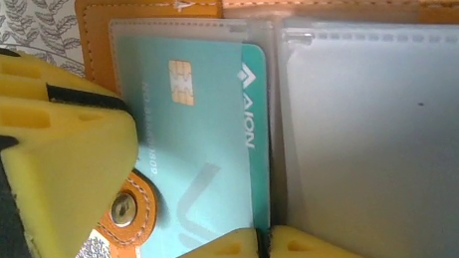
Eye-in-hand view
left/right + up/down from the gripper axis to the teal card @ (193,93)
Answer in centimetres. left 1.7 centimetres and up 3.2 centimetres
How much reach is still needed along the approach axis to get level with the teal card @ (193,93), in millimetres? 18 millimetres
